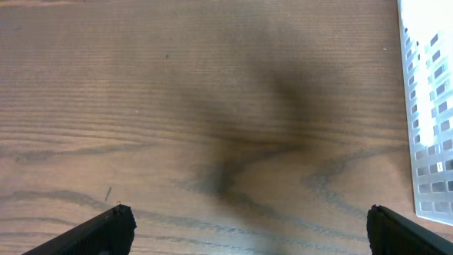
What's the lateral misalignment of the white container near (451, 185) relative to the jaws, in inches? Right by 5.4 in
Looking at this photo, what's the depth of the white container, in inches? Around 6.5 in
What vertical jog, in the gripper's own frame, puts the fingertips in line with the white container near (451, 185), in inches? Down by 1.3 in
